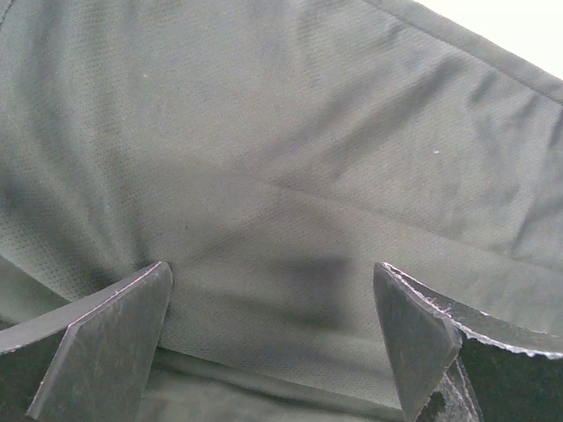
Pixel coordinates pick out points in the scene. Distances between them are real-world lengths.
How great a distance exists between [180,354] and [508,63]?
21.3cm

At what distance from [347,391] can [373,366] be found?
0.02m

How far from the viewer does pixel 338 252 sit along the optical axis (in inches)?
6.54

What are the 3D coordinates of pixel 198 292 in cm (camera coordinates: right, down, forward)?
(-3.6, 3.5, 15.2)

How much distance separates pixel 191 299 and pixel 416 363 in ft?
0.31

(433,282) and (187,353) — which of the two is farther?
(433,282)

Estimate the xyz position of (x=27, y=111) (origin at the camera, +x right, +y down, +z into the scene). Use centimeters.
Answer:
(-9.7, -3.8, 13.4)

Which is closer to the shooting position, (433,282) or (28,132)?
(28,132)

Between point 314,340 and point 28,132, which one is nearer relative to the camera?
point 28,132

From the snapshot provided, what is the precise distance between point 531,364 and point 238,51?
146 mm

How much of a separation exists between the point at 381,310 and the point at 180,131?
0.361ft

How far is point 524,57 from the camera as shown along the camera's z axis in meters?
0.18

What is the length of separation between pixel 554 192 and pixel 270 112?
0.16 metres

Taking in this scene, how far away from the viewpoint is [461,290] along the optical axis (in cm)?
18.0

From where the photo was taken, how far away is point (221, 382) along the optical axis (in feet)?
0.53

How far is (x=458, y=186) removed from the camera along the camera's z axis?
0.17m

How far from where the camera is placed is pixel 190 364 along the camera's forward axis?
156 mm

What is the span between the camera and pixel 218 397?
0.531 ft

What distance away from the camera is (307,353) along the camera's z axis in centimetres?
16.6

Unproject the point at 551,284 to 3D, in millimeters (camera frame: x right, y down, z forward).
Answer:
(152, 41, 191)

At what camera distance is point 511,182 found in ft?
0.59
